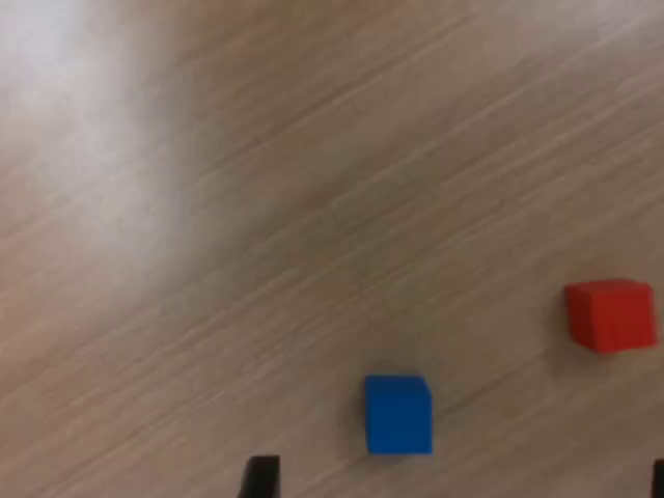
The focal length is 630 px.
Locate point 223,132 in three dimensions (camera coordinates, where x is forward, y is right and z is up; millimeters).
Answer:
(276, -47, 52)

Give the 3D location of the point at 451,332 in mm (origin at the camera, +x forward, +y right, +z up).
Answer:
(281, 53, -36)

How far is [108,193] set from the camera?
0.906 feet

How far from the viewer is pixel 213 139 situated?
27.6 centimetres

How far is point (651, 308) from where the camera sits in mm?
257

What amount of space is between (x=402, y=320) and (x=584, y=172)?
0.10m

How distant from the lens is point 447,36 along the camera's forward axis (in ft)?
0.91

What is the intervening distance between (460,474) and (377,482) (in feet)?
0.12

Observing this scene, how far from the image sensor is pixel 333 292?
27.9 centimetres

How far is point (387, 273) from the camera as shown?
279mm

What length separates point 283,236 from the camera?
278 millimetres

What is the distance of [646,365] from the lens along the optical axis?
0.926ft

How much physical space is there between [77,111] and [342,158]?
11.6cm

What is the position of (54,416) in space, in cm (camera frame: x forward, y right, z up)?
(27.9, -12.0, -7.2)

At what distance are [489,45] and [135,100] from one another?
0.506 feet

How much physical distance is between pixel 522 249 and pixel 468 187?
0.119ft

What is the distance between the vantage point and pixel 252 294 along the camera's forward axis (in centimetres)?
27.9
